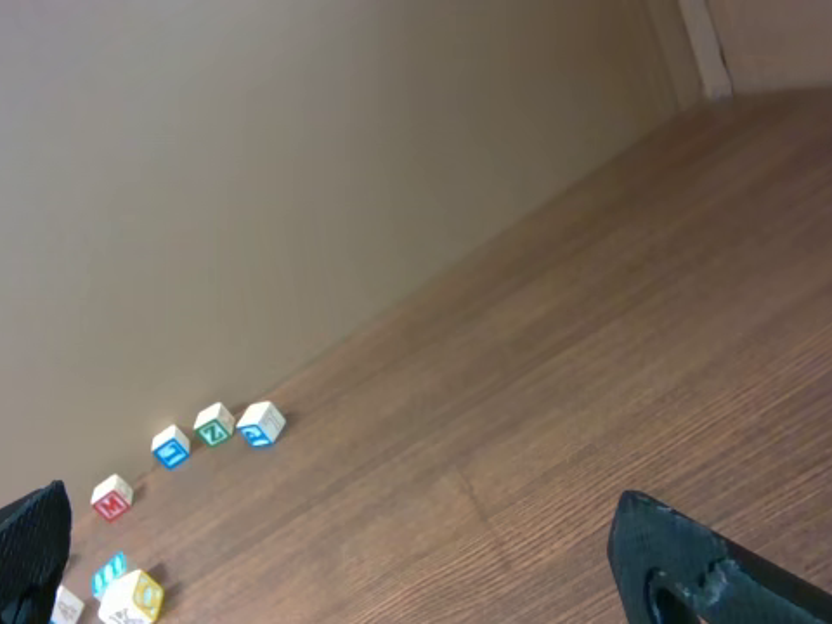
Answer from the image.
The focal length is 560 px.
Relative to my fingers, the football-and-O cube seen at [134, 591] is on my left.
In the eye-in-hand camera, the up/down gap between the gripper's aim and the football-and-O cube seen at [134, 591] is 29 cm down.
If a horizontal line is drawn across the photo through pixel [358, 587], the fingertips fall above it.
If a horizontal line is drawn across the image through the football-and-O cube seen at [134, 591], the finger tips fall above it.
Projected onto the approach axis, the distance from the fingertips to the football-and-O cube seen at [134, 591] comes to 22 cm.
